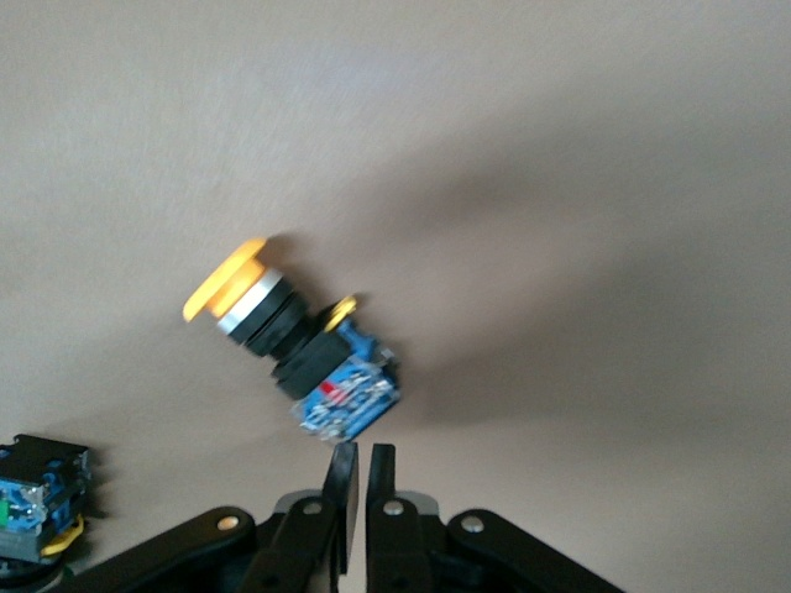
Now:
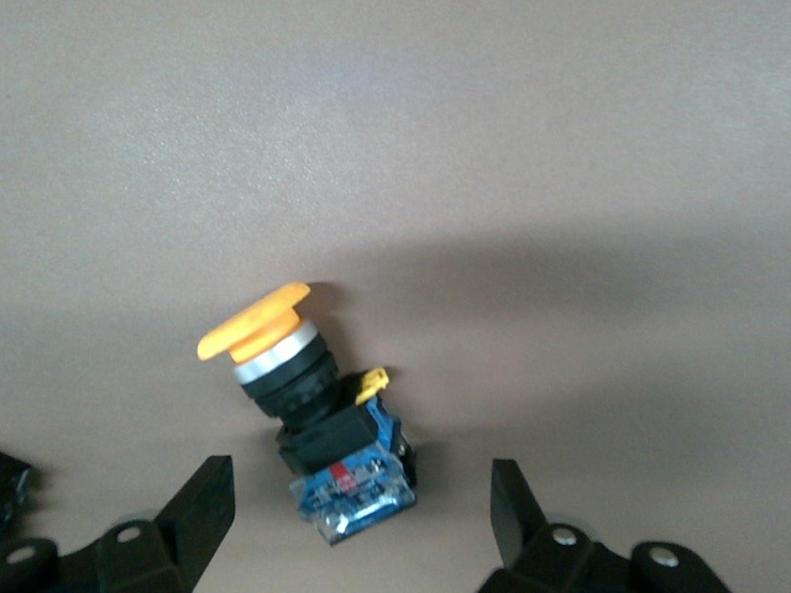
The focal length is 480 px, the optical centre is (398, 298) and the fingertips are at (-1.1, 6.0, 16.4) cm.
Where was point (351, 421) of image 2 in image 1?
[326, 343]
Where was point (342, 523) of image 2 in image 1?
[343, 429]
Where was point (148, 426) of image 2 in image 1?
[171, 393]
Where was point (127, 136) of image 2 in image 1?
[78, 147]
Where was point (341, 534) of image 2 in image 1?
[345, 439]
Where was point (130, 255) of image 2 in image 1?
[112, 251]
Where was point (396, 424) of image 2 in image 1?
[375, 342]
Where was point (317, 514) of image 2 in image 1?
[319, 428]
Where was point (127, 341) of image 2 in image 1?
[133, 325]
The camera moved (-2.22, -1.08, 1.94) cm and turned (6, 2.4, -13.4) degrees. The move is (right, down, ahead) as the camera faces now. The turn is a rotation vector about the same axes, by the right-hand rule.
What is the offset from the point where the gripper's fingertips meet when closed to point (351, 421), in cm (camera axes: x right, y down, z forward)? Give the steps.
In image 1: (326, 343)
Lens distortion: small
With the camera's turn undone = (326, 343) rotated by (-6, -2.4, 13.4) degrees = (290, 374)
Disparity in x = 290 - 351 = -61 px
Pixels from centre = 290 - 398 = -108 px
Depth = (focal length * move right - pixels from centre * move ahead) / disparity = (480 * (-2.22) - (-108) * 1.94) / (-61) = (-1065.6 - (-209.52)) / (-61) = -856.08 / (-61) = 14.0 cm
Right of the camera = (x - centre x) * depth / focal length = (351 - 398) * 14.0 / 480 = -1.4 cm
Down from the camera = (y - centre y) * depth / focal length = (421 - 298) * 14.0 / 480 = 3.6 cm
Offset = (right, down, depth) - fingertips = (-1.4, 3.6, 14.0) - (-1.1, 6.0, 16.4) = (-0.3, -2.4, -2.4) cm
Between the fingers? no
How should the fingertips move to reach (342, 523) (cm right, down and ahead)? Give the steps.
In image 1: (343, 429)
Lens distortion: small
With the camera's turn undone = (343, 429) rotated by (-6, -2.4, 13.4) degrees = (284, 466)
Disparity in x = 284 - 342 = -58 px
Pixels from centre = 284 - 398 = -114 px
Depth = (focal length * move right - pixels from centre * move ahead) / disparity = (480 * (-2.22) - (-114) * 1.94) / (-58) = (-1065.6 - (-221.16)) / (-58) = -844.44 / (-58) = 14.6 cm
Right of the camera = (x - centre x) * depth / focal length = (342 - 398) * 14.6 / 480 = -1.7 cm
Down from the camera = (y - centre y) * depth / focal length = (523 - 298) * 14.6 / 480 = 6.8 cm
Offset = (right, down, depth) - fingertips = (-1.7, 6.8, 14.6) - (-1.1, 6.0, 16.4) = (-0.6, 0.8, -1.8) cm
Between the fingers? yes
